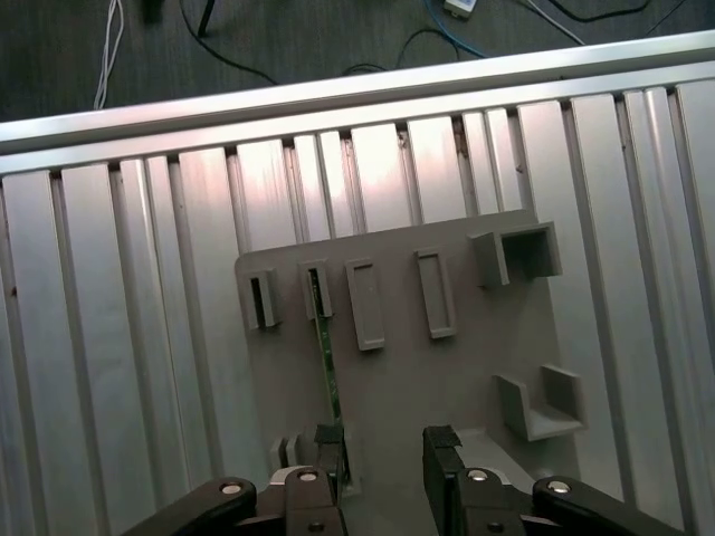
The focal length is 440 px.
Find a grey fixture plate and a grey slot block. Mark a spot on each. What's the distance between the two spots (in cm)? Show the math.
Grey fixture plate: at (426, 373), depth ≈ 29.5 cm
Grey slot block: at (430, 261), depth ≈ 28.8 cm
Difference in the image plane ≈ 7.4 cm
Depth difference = 29.5 − 28.8 = 0.7 cm
Straight-line distance = √(difference in the image plane² + depth difference²) = √(7.4² + 0.7²) = 7.4 cm
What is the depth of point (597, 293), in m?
0.310
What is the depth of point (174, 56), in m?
1.131
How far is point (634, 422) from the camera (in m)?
0.306
